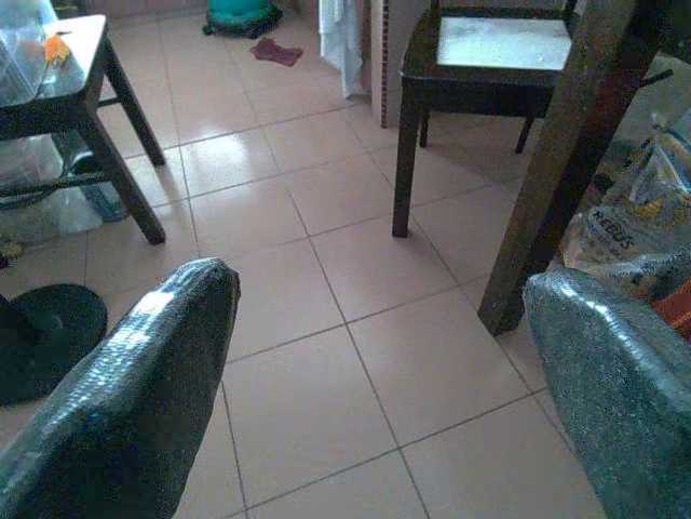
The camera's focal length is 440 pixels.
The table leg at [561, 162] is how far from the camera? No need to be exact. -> 582 mm, roughly.
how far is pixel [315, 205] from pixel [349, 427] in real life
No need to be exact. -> Estimated: 589 mm.
